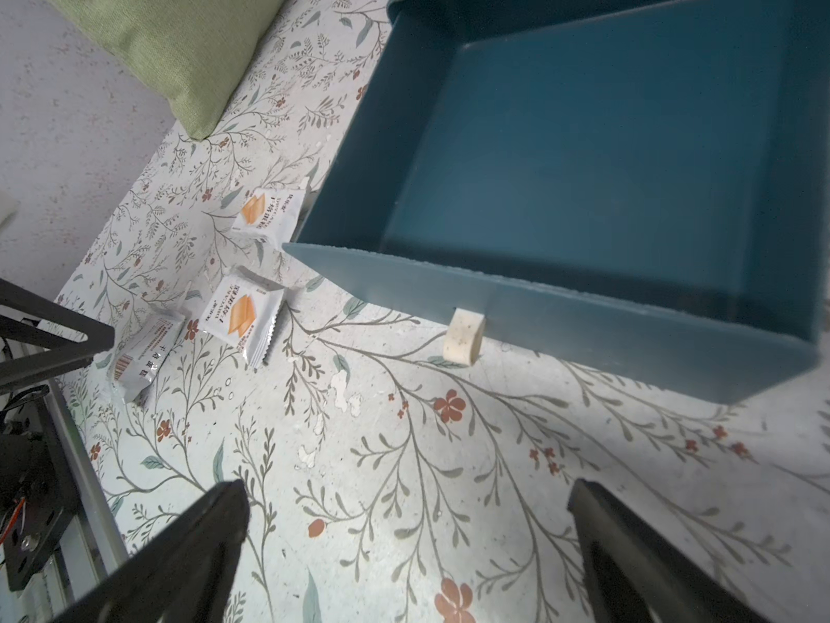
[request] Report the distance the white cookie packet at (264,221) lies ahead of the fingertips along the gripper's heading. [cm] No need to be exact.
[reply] 22
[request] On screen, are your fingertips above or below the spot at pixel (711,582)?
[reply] above
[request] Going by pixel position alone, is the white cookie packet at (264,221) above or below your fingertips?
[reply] above
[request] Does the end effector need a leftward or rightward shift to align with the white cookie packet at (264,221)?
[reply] left
